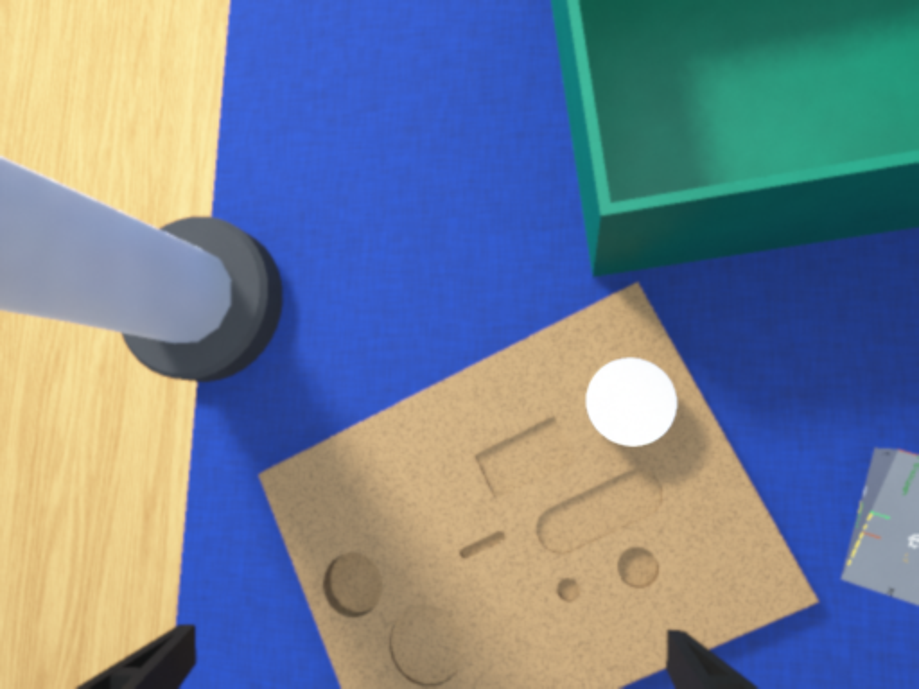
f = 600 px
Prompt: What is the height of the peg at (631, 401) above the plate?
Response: 0.021 m

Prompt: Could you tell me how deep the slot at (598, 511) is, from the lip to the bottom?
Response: 0.003 m

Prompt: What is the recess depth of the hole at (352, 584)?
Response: 0.009 m

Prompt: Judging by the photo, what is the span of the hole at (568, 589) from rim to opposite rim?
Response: 0.010 m

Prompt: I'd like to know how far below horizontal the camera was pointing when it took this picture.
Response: 77°

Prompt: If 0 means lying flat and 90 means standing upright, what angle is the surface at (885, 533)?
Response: 18°

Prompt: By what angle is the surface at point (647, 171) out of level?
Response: 0°

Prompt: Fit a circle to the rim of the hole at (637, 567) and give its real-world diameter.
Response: 0.018 m

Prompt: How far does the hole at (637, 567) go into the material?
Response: 0.006 m

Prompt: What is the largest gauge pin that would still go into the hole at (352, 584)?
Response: 0.030 m

